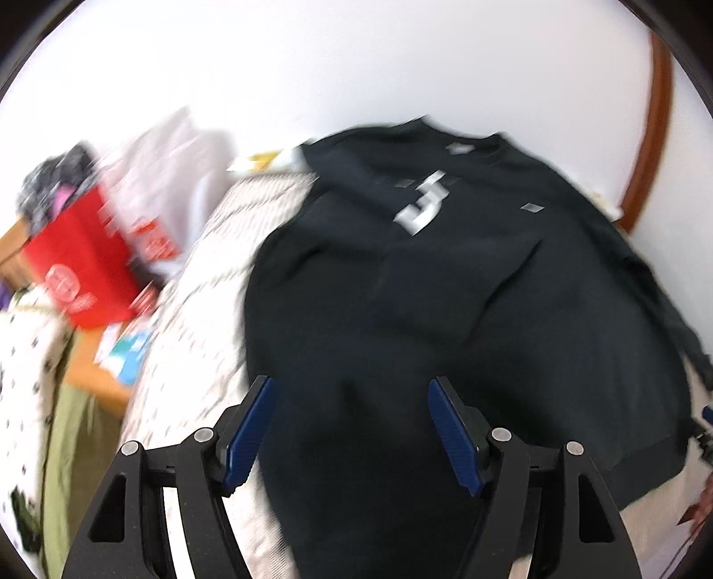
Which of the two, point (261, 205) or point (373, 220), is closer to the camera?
point (373, 220)

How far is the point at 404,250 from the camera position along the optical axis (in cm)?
24.7

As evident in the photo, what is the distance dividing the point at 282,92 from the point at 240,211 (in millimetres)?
232

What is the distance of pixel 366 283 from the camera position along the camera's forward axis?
0.23 metres

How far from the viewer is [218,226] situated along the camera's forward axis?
32.4 cm

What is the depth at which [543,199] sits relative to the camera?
0.39m

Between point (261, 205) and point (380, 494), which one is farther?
point (261, 205)

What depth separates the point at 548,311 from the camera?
221mm

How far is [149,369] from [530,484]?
0.886ft

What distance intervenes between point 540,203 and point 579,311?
0.915 feet

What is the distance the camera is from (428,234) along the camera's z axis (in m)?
0.26

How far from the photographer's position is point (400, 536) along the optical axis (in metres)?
0.12

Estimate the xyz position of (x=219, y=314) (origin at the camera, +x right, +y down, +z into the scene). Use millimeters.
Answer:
(-124, 5, 231)

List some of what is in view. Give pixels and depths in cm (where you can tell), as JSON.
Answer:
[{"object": "white plastic bag", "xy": [165, 178], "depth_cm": 32.6}, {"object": "wooden bedside stand", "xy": [89, 370]}, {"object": "red paper bag", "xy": [76, 272]}, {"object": "sweatshirt", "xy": [446, 312], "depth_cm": 21.7}]

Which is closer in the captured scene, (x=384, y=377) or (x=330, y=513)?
(x=330, y=513)

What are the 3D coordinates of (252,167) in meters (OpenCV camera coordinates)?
(-0.171, -0.239, 0.394)

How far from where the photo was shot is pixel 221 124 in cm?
36.8

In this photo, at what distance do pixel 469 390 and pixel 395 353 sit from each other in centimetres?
6.0
